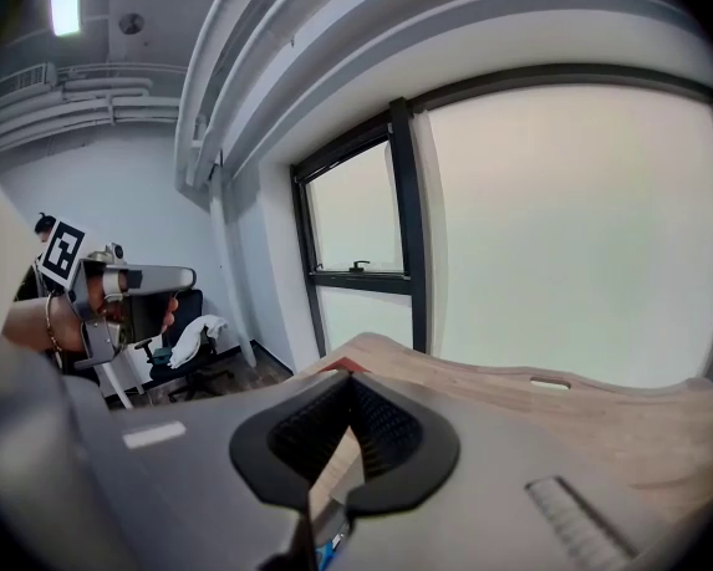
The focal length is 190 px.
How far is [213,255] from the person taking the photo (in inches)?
68.88

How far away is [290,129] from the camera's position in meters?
0.784

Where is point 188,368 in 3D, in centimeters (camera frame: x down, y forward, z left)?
(62.9, 104.4, 124.0)

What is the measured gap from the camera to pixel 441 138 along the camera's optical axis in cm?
66.5

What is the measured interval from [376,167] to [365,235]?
389 mm

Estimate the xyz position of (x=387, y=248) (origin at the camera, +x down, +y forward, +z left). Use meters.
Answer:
(-0.205, 1.014, -0.172)

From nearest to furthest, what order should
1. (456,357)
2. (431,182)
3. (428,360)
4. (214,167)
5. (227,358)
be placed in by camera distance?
(428,360)
(431,182)
(456,357)
(214,167)
(227,358)

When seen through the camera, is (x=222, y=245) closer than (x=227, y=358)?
Yes

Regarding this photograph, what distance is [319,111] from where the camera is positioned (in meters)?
0.674

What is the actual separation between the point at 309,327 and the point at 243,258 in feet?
3.296

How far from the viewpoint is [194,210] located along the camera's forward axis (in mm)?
1543

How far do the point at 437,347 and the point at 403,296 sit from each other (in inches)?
13.40

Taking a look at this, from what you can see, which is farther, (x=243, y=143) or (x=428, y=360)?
(x=243, y=143)

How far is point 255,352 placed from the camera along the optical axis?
2039 millimetres

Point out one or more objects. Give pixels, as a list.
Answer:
- scissors [327, 550]

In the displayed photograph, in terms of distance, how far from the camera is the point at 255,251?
141.4 centimetres

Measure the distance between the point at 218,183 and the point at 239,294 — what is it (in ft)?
4.023

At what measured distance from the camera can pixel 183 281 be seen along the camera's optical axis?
0.564 ft
